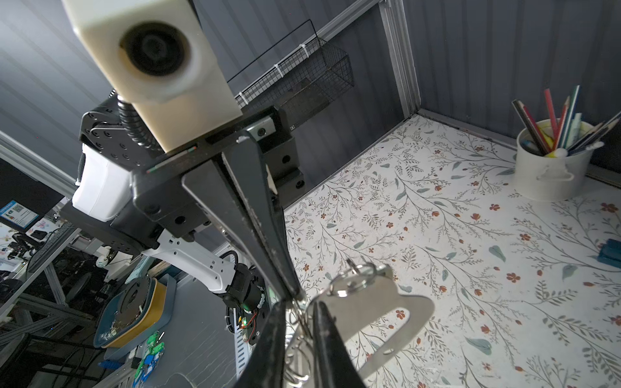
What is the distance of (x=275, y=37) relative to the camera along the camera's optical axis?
585 mm

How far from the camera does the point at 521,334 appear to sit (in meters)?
0.335

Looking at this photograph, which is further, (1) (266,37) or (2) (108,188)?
(1) (266,37)

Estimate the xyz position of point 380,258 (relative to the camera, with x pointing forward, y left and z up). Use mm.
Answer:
(520, -194, -156)

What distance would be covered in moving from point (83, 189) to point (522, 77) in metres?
0.814

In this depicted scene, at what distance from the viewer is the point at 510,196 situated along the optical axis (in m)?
0.460

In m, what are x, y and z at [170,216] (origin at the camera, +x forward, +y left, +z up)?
(0.135, 0.079, -0.016)

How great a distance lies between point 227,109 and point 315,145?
0.670m

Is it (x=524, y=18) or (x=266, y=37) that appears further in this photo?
(x=266, y=37)

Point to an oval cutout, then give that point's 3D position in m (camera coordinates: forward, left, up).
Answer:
(389, 328), at (0.426, -0.177, -0.256)

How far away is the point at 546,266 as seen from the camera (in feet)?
1.205

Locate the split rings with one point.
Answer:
[299,339]

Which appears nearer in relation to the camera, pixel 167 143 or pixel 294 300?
pixel 294 300

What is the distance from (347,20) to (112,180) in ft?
2.180

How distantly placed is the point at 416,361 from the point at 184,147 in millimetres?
476

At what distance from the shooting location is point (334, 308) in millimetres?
101

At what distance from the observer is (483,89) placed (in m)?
0.551

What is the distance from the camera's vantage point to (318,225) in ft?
2.255

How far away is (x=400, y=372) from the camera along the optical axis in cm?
37.8
